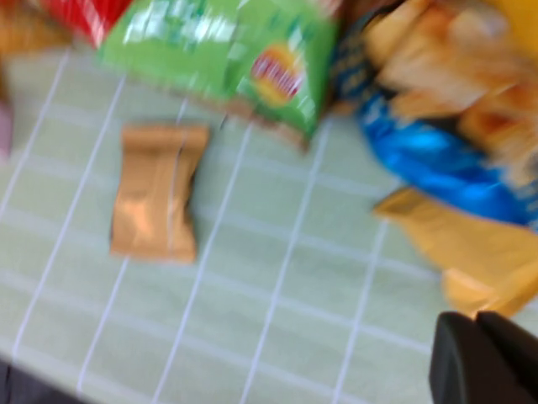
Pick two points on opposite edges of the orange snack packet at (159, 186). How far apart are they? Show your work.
True span: about 8.2 cm
Endpoints: (151, 258), (166, 125)
Span in pixels = sqrt((166 - 151)^2 + (258 - 125)^2) = 134 px
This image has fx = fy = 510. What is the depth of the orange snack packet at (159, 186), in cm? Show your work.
Distance from the camera = focal length * true span / span in pixels = 510 * 8.2 / 134 = 31.2 cm
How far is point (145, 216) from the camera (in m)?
0.298
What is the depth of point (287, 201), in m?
0.305
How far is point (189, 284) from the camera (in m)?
0.303
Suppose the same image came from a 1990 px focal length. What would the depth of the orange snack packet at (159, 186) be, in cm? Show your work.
Distance from the camera = focal length * true span / span in pixels = 1990 * 8.2 / 134 = 121.8 cm
